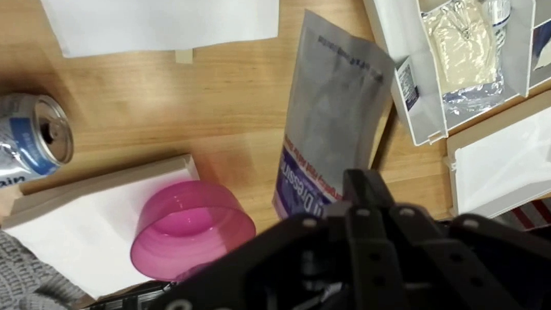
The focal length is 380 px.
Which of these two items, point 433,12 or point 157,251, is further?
point 157,251

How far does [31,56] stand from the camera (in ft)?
0.950

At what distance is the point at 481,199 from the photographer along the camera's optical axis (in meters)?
0.609

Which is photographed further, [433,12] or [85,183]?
[85,183]

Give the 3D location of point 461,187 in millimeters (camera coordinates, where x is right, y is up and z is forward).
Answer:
(285, -49, 565)

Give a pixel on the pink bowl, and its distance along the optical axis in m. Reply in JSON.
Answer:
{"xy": [188, 193], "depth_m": 0.352}

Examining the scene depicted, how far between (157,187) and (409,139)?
0.300 meters

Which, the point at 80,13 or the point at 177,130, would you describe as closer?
the point at 80,13

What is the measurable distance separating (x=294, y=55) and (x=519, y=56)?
0.216 m

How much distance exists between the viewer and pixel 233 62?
0.330 m

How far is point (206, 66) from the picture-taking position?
1.074 ft

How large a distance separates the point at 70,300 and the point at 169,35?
1.176ft

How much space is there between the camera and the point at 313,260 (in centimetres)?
11.8

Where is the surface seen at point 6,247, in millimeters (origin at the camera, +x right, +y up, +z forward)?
(-278, -97, 408)

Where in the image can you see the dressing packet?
[333, 111]

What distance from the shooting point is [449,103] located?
1.332 feet

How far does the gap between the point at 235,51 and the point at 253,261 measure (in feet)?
0.831

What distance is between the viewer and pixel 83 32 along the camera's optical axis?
0.285 m

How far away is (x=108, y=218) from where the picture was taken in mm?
380
